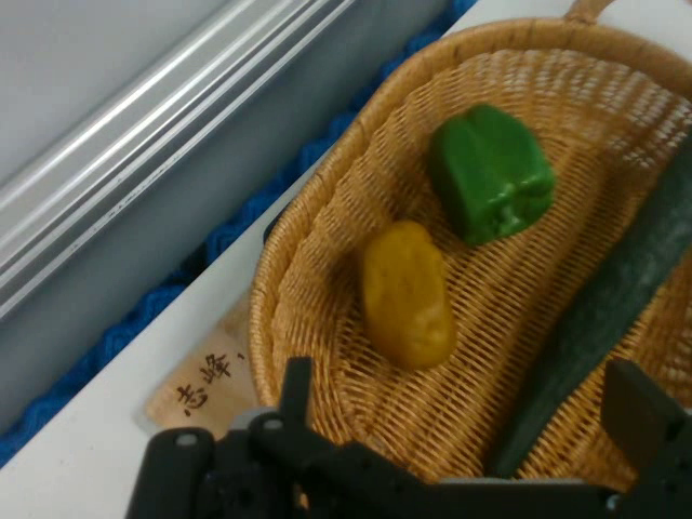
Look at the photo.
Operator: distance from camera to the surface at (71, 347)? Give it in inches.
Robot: approx. 25.2 inches
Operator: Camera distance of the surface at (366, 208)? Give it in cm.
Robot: approx. 44.1 centimeters
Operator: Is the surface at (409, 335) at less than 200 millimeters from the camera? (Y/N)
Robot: N
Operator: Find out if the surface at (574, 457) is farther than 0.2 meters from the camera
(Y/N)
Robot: Y
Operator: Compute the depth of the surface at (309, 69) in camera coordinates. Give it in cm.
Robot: approx. 71.9 centimeters
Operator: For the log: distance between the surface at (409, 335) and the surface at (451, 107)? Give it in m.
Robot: approx. 0.186 meters
